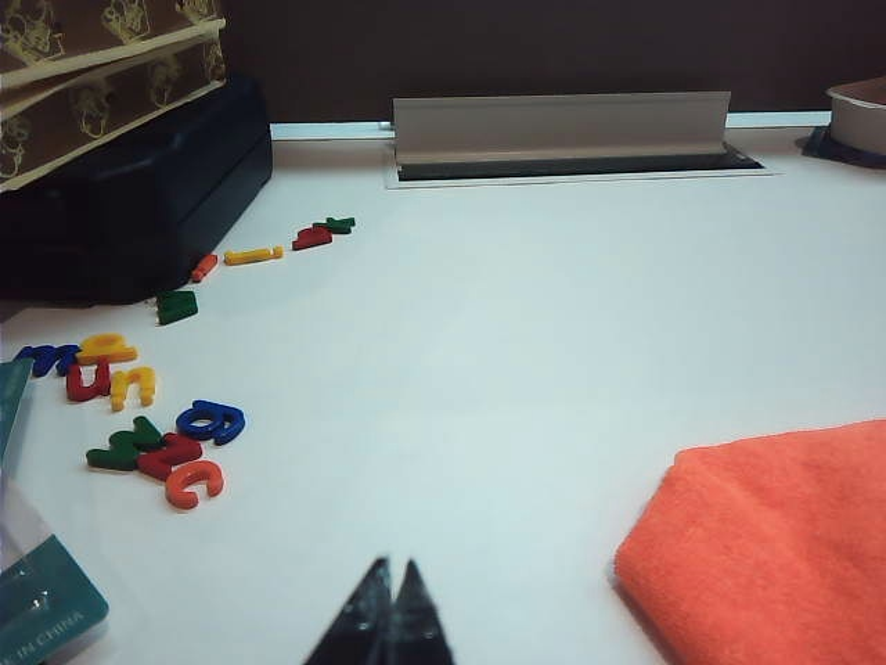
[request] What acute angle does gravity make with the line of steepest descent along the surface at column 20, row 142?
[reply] roughly 3 deg
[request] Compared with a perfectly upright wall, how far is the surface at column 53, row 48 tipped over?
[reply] roughly 0 deg
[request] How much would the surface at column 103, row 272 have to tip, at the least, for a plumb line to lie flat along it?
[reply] roughly 5 deg
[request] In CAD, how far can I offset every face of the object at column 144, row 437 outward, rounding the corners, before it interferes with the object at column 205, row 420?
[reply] roughly 0.8 centimetres
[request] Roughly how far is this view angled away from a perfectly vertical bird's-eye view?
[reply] roughly 56 deg
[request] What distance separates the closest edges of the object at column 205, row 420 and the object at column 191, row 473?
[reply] roughly 1.6 centimetres
